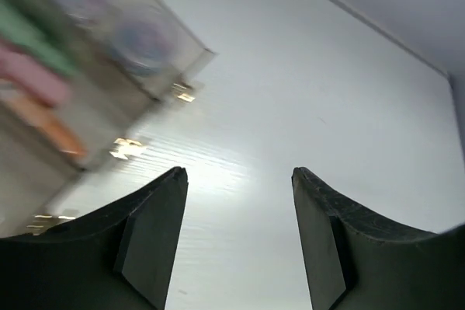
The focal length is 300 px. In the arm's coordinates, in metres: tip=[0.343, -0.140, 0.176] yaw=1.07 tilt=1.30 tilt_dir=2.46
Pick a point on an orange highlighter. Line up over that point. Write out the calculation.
Orange highlighter: pixel (35, 115)
Going straight down, the gripper lands at: (146, 209)
Gap right in the image ≈ -0.099 m
Gap up in the image ≈ 0.063 m
Image right, in the arm's axes = (cos(yaw), sin(yaw)) = (cos(1.07), sin(1.07)) = (0.480, 0.877)
Image up, in the arm's axes = (-sin(yaw), cos(yaw)) = (-0.877, 0.480)
Move = gap right × image right + gap up × image up = -0.099 × (0.480, 0.877) + 0.063 × (-0.877, 0.480) = (-0.103, -0.057) m
New position = tip + move = (0.343, -0.140) + (-0.103, -0.057) = (0.240, -0.197) m
Length of the move = √((-0.103)² + (-0.057)²) = 0.118 m
Lined up to begin with (within 0.02 m)? 0.118 ≥ 0.02, so no
